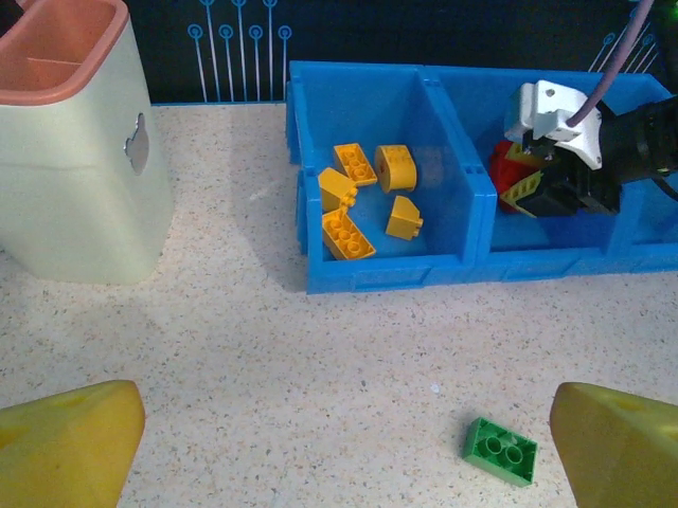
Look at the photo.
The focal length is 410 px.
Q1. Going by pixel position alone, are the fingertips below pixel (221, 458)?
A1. No.

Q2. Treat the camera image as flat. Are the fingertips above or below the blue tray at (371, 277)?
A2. The fingertips appear below the blue tray at (371, 277) in the camera image.

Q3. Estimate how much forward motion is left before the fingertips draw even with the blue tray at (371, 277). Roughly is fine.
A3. 25 cm from the fingertips.

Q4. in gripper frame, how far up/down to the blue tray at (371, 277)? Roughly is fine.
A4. Move 11 cm down.

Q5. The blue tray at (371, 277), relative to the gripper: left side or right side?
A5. It's right for the blue tray at (371, 277).

